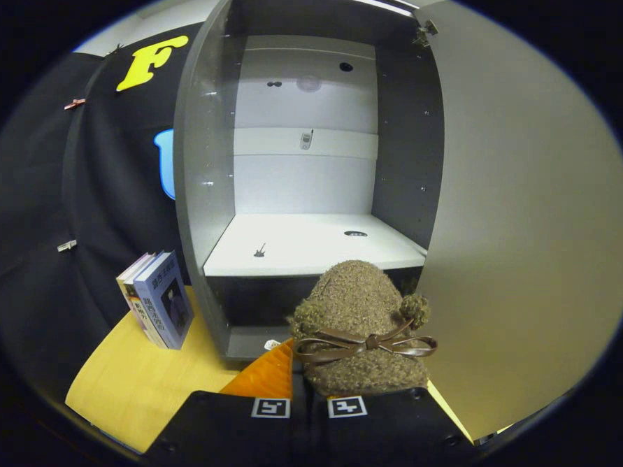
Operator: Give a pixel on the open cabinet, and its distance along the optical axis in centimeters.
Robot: (304, 157), 50.7cm
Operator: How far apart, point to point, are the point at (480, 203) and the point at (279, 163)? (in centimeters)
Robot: 42.2
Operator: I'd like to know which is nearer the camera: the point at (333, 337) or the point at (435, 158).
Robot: point at (333, 337)
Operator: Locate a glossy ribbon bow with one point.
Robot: (366, 345)
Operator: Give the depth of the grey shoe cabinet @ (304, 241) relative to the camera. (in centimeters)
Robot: 37.6
